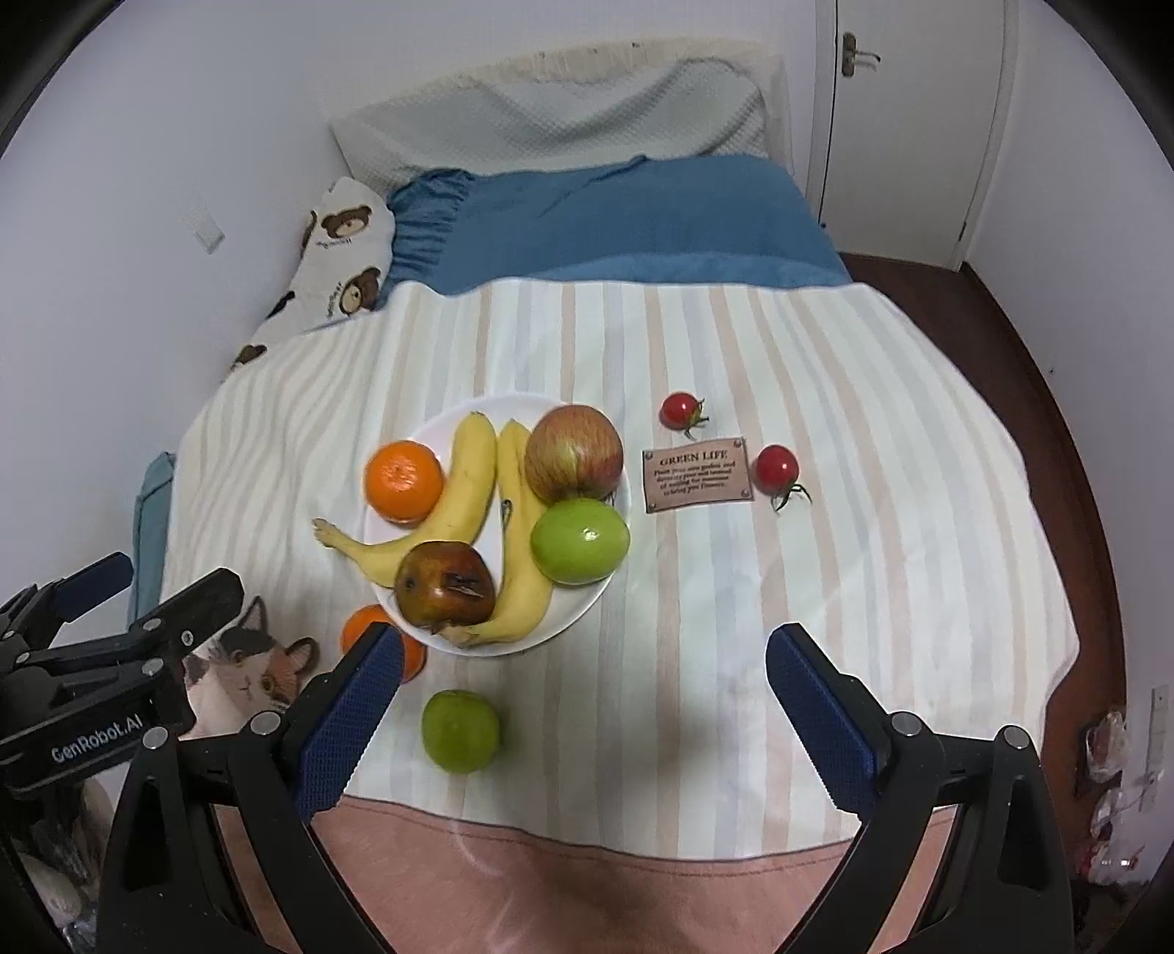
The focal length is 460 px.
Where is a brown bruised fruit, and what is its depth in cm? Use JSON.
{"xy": [445, 584], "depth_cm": 25.4}
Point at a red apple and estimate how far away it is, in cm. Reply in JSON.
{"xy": [574, 456], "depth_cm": 27.6}
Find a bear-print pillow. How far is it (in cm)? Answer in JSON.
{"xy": [342, 250], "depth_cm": 99.3}
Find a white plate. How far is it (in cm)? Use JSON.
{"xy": [441, 426], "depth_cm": 36.5}
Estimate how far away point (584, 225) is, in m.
1.008
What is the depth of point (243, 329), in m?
0.892
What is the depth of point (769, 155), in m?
1.127
